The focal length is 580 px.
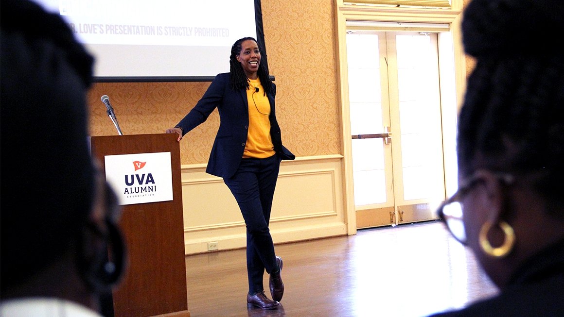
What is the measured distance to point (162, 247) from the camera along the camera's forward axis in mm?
2963

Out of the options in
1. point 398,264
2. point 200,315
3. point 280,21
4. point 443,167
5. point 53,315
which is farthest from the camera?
point 443,167

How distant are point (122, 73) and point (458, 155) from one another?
453 centimetres

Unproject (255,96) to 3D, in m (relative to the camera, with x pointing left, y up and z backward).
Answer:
(0.15, 0.35, -3.29)

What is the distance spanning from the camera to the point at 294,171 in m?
5.75

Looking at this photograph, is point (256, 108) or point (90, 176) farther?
point (256, 108)

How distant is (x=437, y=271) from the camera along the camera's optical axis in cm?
406

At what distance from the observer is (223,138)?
3.20 metres

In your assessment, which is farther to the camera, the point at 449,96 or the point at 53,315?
the point at 449,96

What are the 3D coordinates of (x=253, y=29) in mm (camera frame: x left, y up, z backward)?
(259, 1179, -5293)

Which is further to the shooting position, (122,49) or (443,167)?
(443,167)

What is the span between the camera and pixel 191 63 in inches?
200

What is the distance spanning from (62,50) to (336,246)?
16.3 ft

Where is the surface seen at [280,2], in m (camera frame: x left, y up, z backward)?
(0.02, 1.53, -5.66)

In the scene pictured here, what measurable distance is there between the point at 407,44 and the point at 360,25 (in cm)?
71

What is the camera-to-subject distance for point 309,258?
4.77 meters

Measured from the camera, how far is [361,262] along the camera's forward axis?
4.53m

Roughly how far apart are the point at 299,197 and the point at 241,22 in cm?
179

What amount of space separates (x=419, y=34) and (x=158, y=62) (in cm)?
308

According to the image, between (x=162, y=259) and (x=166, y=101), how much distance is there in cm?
248

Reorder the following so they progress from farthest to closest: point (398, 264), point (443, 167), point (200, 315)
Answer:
point (443, 167) > point (398, 264) > point (200, 315)

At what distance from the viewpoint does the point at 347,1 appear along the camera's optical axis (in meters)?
5.95

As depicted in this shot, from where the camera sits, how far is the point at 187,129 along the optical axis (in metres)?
3.16
